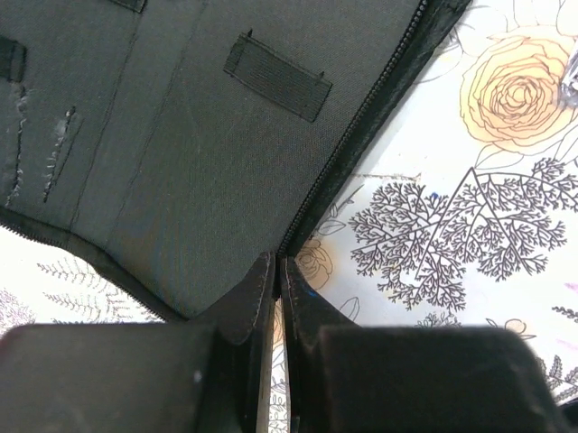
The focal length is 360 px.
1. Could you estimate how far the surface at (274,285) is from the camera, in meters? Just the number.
0.105
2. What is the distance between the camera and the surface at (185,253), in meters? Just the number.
0.173
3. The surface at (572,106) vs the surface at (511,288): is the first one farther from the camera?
no
